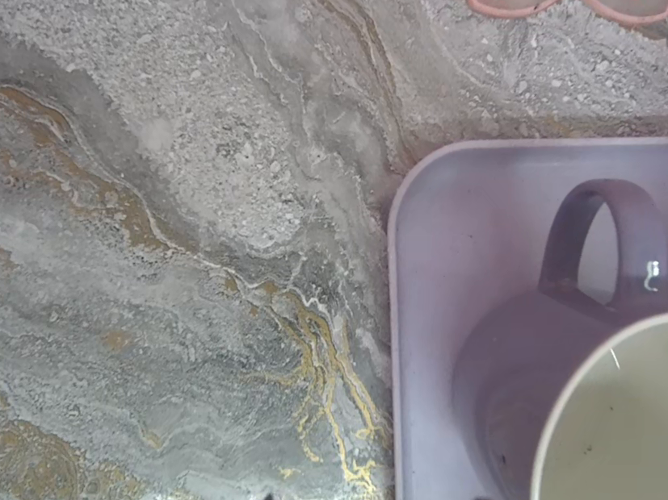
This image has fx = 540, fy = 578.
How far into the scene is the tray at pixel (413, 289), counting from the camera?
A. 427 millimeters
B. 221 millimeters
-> B
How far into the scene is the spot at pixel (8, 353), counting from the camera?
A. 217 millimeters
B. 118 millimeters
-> A
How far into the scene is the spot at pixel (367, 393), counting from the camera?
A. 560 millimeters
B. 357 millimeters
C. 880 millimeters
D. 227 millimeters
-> D
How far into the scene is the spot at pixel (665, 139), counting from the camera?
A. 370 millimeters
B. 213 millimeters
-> B
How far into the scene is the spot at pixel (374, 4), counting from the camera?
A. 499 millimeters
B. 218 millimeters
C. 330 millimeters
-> B
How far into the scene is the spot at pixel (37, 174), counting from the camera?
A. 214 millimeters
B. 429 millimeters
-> A
